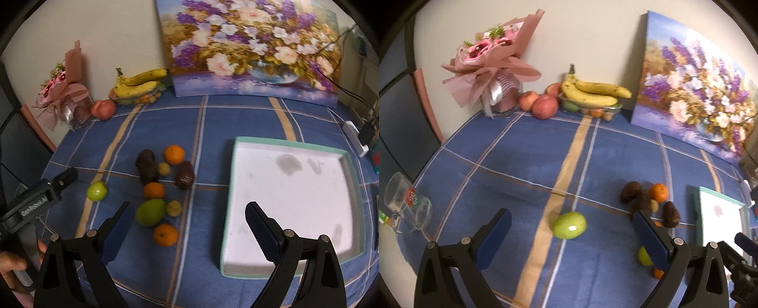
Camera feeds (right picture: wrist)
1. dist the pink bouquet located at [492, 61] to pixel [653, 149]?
18 inches
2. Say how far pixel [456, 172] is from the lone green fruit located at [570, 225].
12 inches
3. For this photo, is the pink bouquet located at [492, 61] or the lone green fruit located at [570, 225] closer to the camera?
the lone green fruit
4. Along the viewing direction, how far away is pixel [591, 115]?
17 inches
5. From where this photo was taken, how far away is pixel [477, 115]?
17 inches
